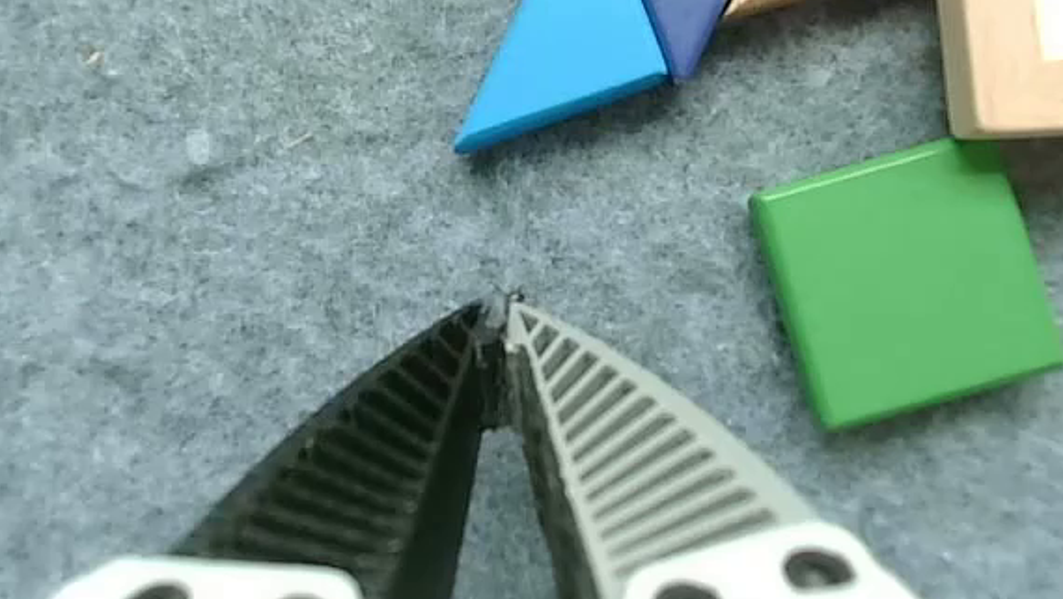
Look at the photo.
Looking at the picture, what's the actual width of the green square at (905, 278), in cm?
around 3.5 centimeters
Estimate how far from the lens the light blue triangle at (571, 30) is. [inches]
around 5.0 inches
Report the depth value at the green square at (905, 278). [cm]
around 11.8 centimeters
